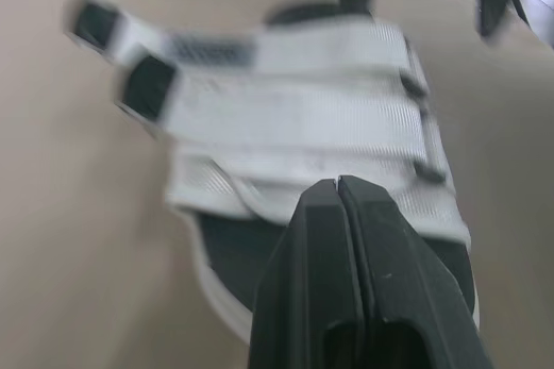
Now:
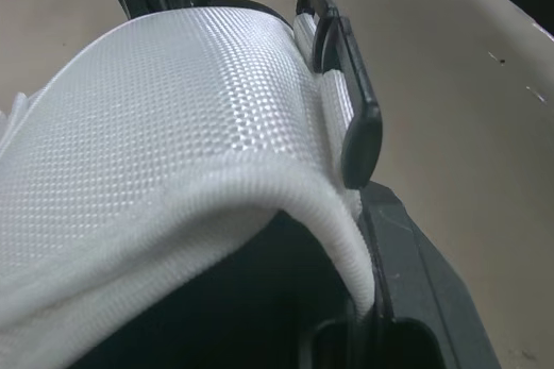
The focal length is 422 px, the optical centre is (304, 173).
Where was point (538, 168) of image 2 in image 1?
out of view
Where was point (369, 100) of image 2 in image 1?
moved
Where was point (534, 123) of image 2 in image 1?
out of view
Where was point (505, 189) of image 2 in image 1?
out of view
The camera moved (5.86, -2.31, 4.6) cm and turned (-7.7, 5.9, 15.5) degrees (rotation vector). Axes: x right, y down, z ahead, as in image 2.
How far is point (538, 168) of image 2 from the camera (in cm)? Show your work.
Same point in image 1: out of view, so can't triangulate
Estimated depth: about 13.3 cm
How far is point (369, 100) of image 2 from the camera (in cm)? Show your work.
Same point in image 1: it moved, so can't triangulate
Estimated depth: about 6.1 cm
